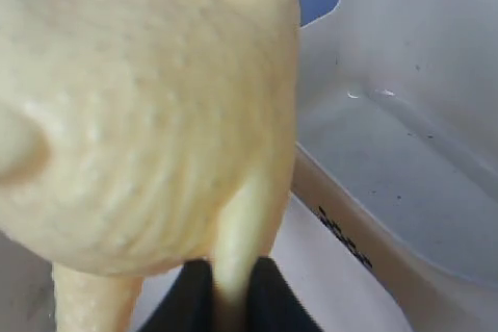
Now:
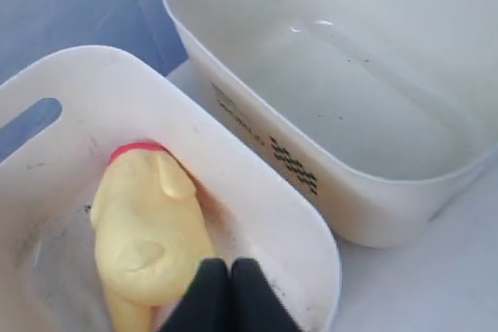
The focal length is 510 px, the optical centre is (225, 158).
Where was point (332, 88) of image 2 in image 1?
[390, 163]
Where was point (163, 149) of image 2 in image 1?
hidden
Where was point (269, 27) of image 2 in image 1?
[325, 91]
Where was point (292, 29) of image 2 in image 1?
[350, 96]
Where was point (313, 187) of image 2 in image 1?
hidden
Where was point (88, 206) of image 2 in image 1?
hidden
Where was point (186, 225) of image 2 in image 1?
hidden
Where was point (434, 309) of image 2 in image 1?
out of view
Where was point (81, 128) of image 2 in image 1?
hidden
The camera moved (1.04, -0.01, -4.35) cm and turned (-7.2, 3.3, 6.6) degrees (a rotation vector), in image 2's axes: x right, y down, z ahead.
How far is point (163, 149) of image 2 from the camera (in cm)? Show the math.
Match in image 1: hidden, so can't triangulate
Depth ~ 40.5 cm
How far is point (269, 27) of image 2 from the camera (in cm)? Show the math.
Match in image 1: (325, 91)
Lens distortion: small
With the camera's turn undone = (325, 91) rotated by (7.2, -3.3, -6.6) degrees = (285, 16)
Disparity in x = 285 - 269 = 16 px
Pixels from centre = 285 - 225 = 60 px
Depth = (focal length * move right - pixels from centre * move ahead) / disparity = (510 * 1.04 - 60 * (-4.35)) / 16 = (530.4 - (-261)) / 16 = 791.4 / 16 = 49.5 cm
